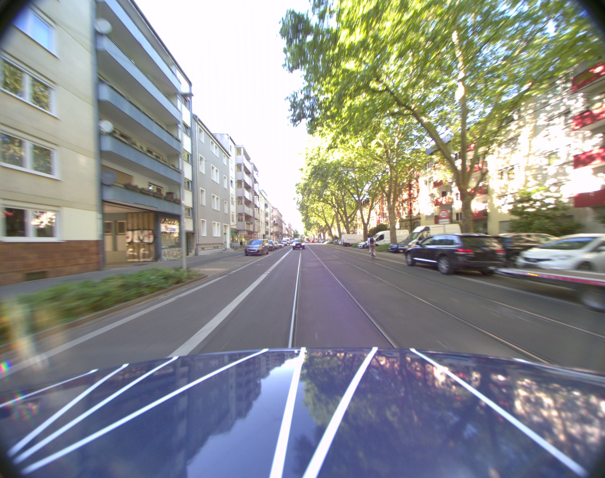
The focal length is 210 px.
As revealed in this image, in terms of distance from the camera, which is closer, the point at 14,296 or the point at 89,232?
the point at 14,296

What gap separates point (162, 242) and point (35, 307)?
1410cm

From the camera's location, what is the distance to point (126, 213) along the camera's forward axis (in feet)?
51.9

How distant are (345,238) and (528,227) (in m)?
26.1

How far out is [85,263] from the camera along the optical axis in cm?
1060

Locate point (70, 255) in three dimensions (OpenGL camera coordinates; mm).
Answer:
(-10879, -659, -9907)

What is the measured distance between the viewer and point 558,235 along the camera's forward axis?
52.6ft

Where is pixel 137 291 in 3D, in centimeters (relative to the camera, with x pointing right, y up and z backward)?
(-520, -157, -665)

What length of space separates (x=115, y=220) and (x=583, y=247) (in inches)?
1018

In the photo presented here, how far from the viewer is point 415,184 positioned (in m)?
39.3

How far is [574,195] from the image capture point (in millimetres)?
16515

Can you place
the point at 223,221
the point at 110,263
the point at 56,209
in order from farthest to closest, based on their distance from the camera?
the point at 223,221 → the point at 110,263 → the point at 56,209

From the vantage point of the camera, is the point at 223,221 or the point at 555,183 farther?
the point at 223,221

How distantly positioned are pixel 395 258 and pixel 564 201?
13877 millimetres

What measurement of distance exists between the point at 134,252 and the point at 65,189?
7.09 metres

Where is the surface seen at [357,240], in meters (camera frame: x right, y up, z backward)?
(10.46, 0.21, -41.27)

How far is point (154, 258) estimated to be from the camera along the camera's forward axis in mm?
15894

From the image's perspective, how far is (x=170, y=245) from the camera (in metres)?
18.1

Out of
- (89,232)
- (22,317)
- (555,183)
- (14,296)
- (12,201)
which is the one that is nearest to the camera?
(22,317)

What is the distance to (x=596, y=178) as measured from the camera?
15.3 meters

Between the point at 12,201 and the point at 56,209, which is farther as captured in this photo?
the point at 56,209

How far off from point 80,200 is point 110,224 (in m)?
9.43

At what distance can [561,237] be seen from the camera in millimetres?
15803
